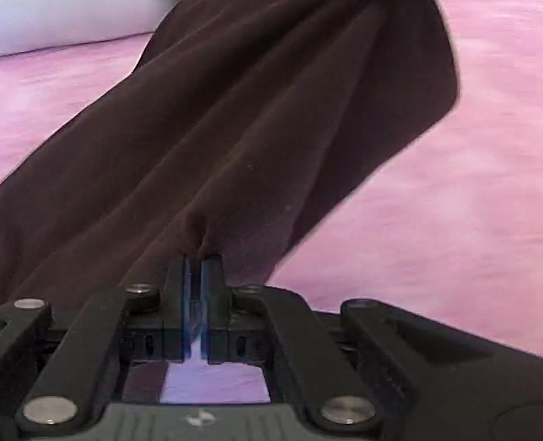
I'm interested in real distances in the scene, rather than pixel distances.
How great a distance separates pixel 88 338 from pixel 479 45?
0.781 meters

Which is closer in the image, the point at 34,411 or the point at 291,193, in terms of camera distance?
the point at 34,411

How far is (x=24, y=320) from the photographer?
0.086 metres

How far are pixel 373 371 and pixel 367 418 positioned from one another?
0.063 feet

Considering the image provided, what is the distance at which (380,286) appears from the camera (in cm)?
45.8

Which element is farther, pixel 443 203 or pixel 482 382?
pixel 443 203

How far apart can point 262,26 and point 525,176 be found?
471 mm

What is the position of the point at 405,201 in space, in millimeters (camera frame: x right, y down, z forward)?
(139, -17, 522)

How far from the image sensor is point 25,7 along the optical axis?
2.104 feet

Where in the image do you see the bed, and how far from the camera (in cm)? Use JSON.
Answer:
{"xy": [516, 151], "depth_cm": 56.5}

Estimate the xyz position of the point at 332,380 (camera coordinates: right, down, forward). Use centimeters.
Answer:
(0.9, 2.4, 7.4)

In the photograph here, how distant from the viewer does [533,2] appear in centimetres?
82.1

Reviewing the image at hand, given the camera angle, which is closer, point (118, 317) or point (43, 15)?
point (118, 317)

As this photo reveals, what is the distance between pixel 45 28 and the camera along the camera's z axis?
2.197 ft

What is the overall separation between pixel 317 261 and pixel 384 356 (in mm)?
397

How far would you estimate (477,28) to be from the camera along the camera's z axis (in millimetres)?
751

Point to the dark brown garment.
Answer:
(244, 124)

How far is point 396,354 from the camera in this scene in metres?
0.083

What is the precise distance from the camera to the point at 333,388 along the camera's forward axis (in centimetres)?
7.3
